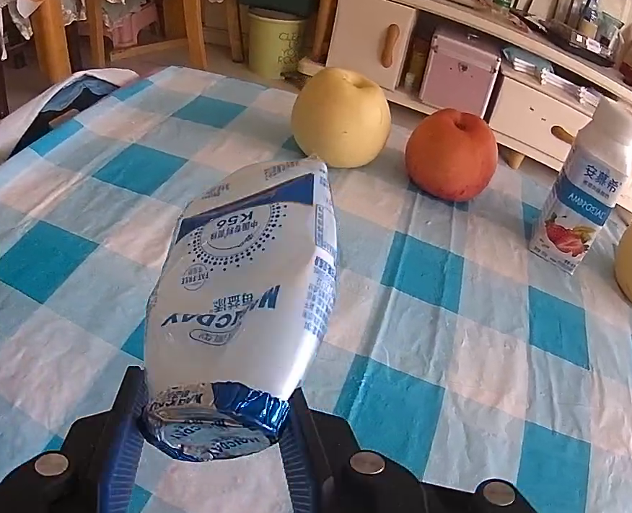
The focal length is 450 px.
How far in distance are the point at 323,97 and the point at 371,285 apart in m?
0.14

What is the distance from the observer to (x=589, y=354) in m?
0.27

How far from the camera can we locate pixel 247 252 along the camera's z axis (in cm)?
12.0

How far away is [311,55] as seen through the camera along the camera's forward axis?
1421 mm

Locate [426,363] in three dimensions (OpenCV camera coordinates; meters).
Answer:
(0.064, 0.059, 0.243)

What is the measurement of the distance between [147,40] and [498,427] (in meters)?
1.94

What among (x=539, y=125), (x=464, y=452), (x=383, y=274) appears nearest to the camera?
(x=464, y=452)

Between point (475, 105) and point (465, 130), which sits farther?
point (475, 105)

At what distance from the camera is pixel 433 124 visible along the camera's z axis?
33.5cm

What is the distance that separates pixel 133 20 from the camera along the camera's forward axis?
1.54 meters

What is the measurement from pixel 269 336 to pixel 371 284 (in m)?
0.18

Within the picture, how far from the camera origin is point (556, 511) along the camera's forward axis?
0.617 feet

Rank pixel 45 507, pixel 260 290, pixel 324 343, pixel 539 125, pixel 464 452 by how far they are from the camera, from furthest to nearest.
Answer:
pixel 539 125, pixel 324 343, pixel 464 452, pixel 260 290, pixel 45 507

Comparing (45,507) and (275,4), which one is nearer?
(45,507)

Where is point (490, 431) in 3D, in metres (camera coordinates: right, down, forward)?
(0.101, 0.093, 0.219)

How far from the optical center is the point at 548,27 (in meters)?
1.18

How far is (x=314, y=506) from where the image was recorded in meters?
0.07

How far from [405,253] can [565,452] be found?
0.17 meters

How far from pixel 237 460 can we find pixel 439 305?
0.16 m

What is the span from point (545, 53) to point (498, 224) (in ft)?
3.69

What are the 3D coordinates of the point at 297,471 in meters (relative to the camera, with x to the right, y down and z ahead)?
(-0.002, 0.046, 0.087)

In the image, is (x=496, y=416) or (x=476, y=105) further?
(x=476, y=105)

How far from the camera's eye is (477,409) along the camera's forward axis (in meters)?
0.23
